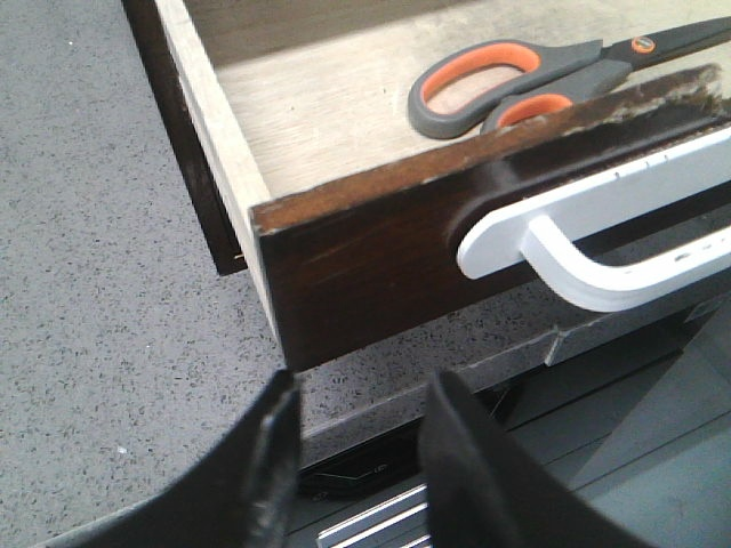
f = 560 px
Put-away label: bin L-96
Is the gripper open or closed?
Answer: The gripper is open, with a gap between its two dark fingers.
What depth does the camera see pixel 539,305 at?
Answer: 33.5 cm
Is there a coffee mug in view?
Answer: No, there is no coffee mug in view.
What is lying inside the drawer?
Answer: A pair of scissors is lying inside the drawer.
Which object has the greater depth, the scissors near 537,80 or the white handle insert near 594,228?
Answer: The scissors
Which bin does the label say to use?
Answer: Bin L-96
